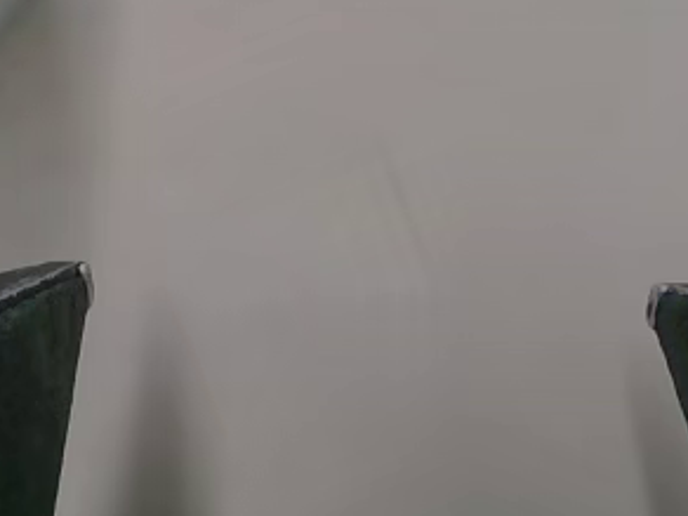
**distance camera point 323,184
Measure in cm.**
16.3 cm.

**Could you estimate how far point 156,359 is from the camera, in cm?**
14.6 cm, roughly.

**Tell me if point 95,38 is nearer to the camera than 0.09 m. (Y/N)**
N

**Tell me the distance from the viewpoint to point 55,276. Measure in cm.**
Estimated at 9.3 cm.

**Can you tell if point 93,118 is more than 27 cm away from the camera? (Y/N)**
N

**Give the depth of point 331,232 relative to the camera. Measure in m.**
0.159 m from the camera.

